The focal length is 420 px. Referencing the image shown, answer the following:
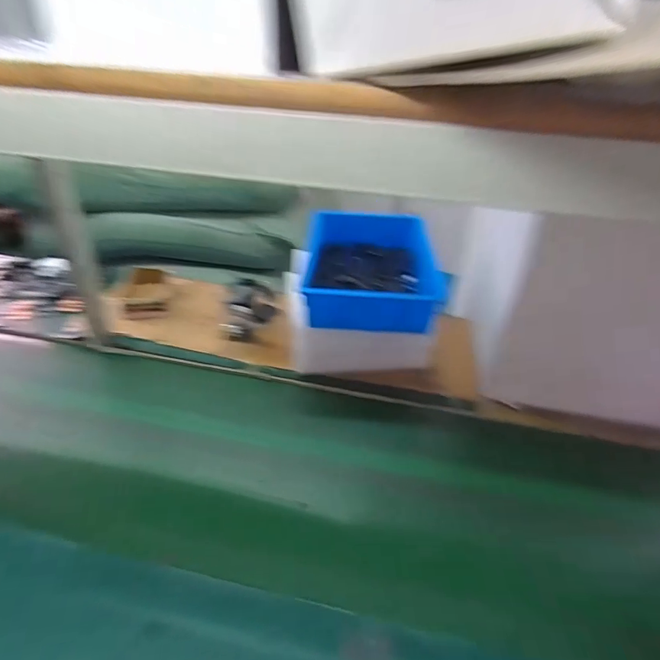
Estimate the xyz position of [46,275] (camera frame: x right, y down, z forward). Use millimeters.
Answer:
(-835, -161, 1246)

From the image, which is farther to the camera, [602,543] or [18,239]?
[18,239]

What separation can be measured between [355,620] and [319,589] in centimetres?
22.0

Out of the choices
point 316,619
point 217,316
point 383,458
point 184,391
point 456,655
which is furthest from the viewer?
point 217,316

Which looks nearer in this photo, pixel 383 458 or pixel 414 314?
pixel 414 314

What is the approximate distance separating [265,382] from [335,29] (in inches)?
28.55

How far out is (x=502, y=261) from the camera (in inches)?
34.92

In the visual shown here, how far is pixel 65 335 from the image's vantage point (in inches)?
37.97

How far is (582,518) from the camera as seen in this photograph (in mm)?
788

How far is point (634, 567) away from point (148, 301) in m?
1.132

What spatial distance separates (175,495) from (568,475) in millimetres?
737

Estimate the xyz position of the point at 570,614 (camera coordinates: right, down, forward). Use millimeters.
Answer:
(449, 532, 791)

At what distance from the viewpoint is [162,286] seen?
1.128 metres

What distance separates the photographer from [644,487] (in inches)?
26.75

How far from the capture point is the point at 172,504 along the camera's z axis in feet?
2.444

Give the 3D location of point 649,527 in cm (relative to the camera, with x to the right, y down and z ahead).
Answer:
(50.2, 31.1, 66.7)

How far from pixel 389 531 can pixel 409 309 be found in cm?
39.8

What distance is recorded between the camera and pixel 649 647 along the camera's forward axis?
66.2cm

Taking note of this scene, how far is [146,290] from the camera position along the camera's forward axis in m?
1.137

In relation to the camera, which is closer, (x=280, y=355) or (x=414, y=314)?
(x=414, y=314)

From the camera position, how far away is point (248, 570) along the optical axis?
732 mm

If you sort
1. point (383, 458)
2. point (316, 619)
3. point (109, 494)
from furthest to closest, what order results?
1. point (383, 458)
2. point (109, 494)
3. point (316, 619)

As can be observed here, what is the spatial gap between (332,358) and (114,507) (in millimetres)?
560
